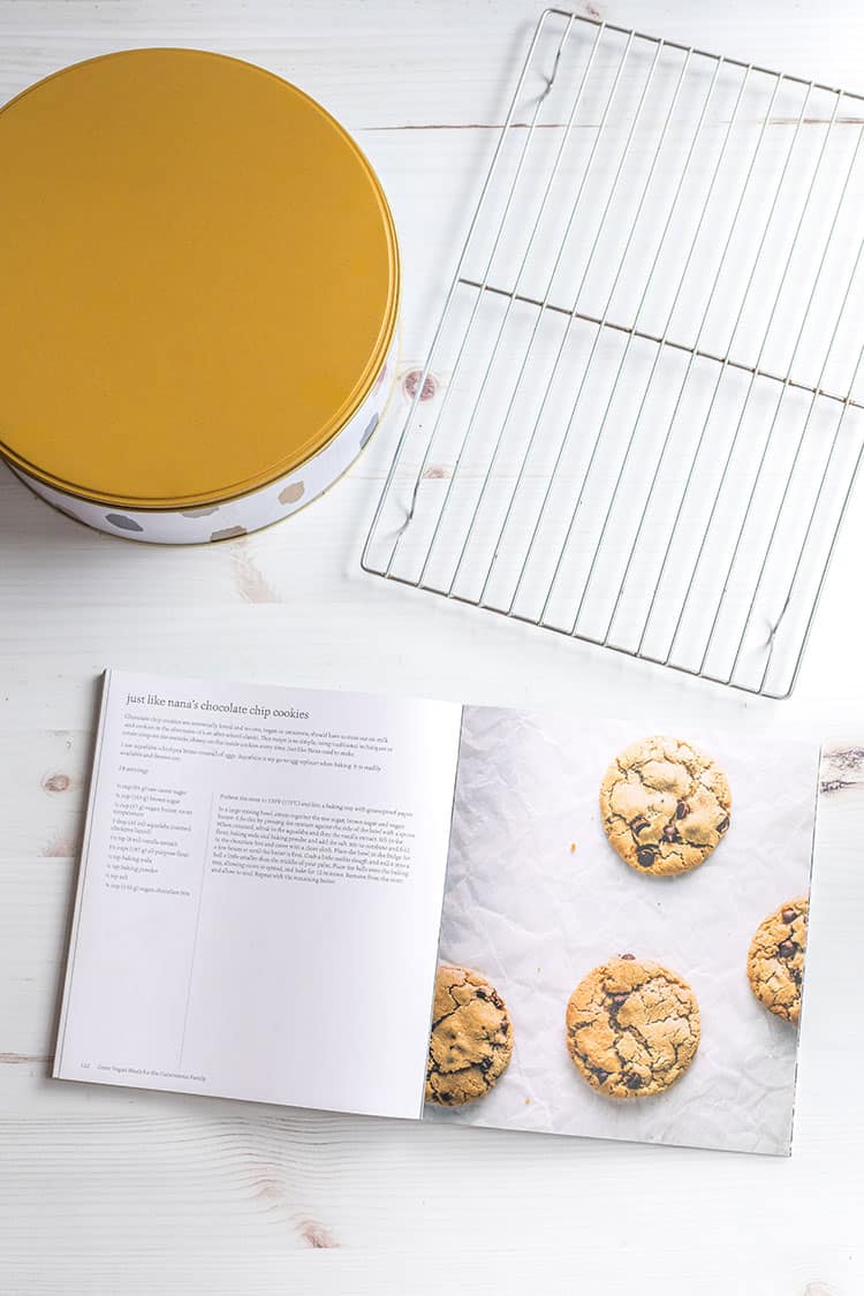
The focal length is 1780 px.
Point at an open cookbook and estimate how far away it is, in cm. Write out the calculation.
Position in the image: (444, 914)
Edges: (81, 872), (801, 950)
Size in pixels = √((801 - 81)² + (950 - 872)²) = 724 px
Actual size ≈ 40.5 cm
Depth = focal length × actual size / size in pixels = 1780 × 40.5 / 724 = 99.6 cm
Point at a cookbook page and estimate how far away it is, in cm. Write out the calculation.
Position in the image: (260, 893)
Edges: (229, 1096), (292, 691)
Size in pixels = √((292 - 229)² + (1096 - 691)²) = 410 px
Actual size ≈ 22.9 cm
Depth = focal length × actual size / size in pixels = 1780 × 22.9 / 410 = 99.4 cm
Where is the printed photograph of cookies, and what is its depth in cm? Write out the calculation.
Position in the image: (622, 932)
Edges: (618, 1138), (630, 726)
Size in pixels = √((630 - 618)² + (1138 - 726)²) = 412 px
Actual size ≈ 23.0 cm
Depth = focal length × actual size / size in pixels = 1780 × 23.0 / 412 = 99.4 cm
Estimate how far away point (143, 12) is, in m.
1.048
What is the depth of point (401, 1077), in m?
0.986
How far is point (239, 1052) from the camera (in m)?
0.990
